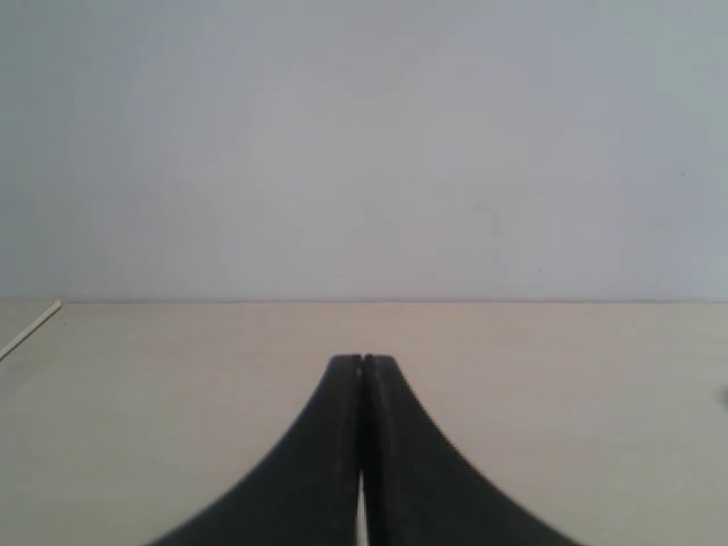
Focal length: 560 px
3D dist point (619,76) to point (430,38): 19.1 centimeters
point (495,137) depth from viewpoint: 58.9 centimeters
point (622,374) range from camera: 53.3 centimeters
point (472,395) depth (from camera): 51.1 centimeters
